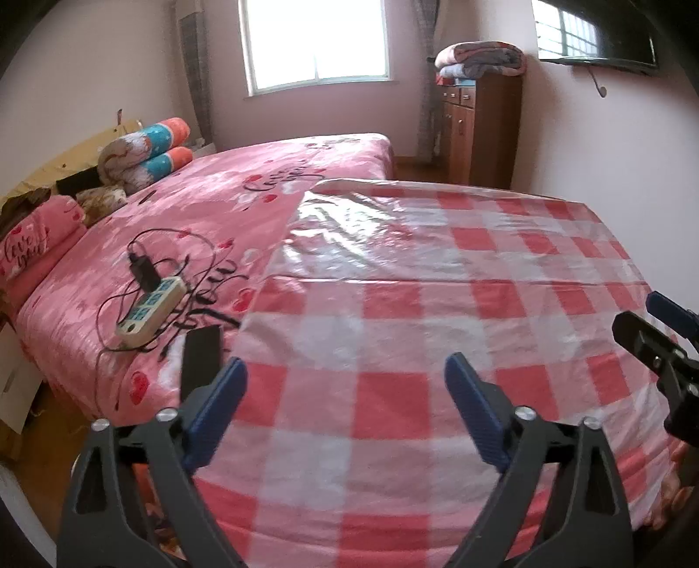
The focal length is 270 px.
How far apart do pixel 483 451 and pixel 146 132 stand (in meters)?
2.06

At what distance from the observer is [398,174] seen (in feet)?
6.95

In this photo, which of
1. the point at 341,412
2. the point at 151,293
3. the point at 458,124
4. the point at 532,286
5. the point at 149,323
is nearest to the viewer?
the point at 341,412

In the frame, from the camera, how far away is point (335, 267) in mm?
302

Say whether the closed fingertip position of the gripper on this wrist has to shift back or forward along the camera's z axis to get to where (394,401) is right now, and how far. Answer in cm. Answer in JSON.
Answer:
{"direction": "forward", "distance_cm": 5.3}

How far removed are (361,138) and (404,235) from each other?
50.21 inches

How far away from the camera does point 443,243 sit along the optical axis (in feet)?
1.06

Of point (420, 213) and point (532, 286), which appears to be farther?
point (420, 213)

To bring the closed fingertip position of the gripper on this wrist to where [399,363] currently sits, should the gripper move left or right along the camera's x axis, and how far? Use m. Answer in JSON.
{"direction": "right", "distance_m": 0.043}

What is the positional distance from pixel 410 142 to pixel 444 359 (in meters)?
2.58

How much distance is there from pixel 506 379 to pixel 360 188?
37.2 centimetres

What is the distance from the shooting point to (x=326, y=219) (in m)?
0.38

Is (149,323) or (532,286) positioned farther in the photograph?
(149,323)

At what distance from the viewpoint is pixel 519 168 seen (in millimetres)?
1241

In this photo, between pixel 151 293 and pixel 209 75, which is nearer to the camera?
pixel 151 293

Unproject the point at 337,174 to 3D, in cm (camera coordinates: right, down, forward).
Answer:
(-2.7, -35.8, 80.7)

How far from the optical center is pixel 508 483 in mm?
41

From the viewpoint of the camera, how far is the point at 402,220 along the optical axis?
36.8cm

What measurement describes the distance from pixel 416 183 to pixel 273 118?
2.49 meters

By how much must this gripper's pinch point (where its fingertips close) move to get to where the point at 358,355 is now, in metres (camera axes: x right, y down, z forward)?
(0.010, 0.023, 0.087)

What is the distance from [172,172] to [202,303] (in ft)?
5.37

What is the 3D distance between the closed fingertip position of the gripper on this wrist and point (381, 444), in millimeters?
84

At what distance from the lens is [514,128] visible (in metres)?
1.14

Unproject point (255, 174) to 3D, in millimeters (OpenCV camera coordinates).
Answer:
(-357, -438, 952)

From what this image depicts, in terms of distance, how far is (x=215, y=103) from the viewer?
2114 mm

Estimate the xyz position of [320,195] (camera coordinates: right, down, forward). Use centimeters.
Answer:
(-4.3, -15.5, 44.2)

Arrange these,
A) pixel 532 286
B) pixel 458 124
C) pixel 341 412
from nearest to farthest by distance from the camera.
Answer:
pixel 341 412 → pixel 532 286 → pixel 458 124
